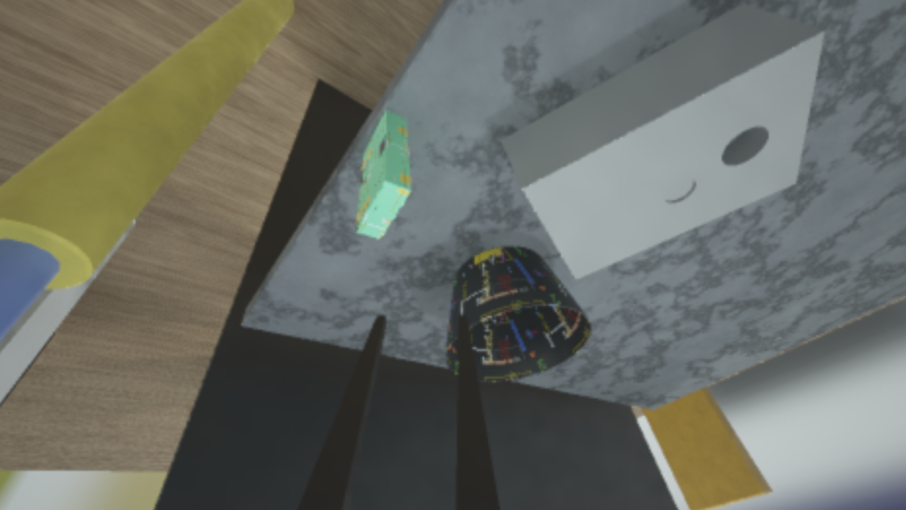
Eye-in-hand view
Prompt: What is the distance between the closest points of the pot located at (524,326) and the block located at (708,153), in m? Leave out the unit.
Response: 0.019

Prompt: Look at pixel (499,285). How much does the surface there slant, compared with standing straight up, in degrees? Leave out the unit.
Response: 12

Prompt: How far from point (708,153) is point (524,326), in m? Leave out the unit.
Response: 0.300

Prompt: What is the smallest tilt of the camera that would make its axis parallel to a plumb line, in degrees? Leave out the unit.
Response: 49

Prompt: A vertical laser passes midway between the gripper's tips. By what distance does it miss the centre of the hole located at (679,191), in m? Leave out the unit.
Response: 0.228

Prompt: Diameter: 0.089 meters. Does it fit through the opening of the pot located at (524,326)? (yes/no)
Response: yes

